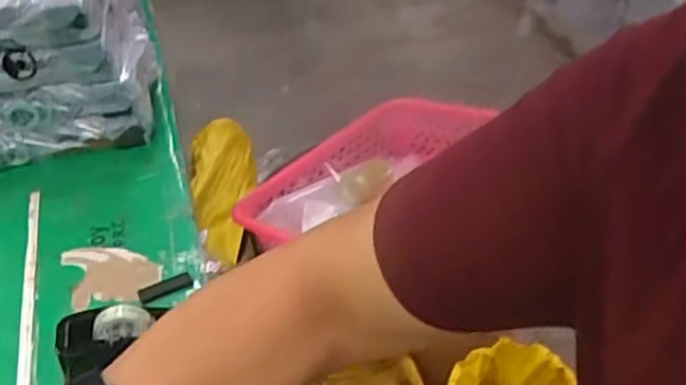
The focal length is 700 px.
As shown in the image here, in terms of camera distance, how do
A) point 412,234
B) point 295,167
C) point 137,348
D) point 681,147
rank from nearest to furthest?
1. point 681,147
2. point 412,234
3. point 137,348
4. point 295,167

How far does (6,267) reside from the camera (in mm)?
659

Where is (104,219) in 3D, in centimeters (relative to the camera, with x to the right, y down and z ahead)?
(-23.7, 2.7, 69.2)

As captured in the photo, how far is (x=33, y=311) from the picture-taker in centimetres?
60.1

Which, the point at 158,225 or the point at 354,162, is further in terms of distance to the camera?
the point at 354,162

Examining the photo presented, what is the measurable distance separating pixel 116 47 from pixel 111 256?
23.2 cm

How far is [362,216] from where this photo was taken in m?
0.374

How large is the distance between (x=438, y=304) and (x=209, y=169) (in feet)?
3.040

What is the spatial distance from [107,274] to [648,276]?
508mm

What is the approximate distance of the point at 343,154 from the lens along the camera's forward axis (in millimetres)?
1007

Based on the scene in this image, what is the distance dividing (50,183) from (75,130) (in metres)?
0.063

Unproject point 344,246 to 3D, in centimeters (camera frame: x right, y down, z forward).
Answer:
(0.1, 2.9, 36.9)

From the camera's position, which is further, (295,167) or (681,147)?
(295,167)

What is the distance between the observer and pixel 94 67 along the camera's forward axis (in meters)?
0.710

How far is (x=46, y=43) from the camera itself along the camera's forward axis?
67.9 cm

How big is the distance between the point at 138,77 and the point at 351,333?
1.680 ft

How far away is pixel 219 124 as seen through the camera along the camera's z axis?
1.229 m

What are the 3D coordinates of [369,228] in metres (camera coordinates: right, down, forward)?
(0.014, 0.019, 0.367)

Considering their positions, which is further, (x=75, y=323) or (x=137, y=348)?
(x=75, y=323)

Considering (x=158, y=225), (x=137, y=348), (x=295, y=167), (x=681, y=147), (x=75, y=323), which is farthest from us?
(x=295, y=167)

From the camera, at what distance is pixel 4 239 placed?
694 millimetres

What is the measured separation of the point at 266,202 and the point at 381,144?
215mm

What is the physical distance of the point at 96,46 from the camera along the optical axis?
0.696 metres
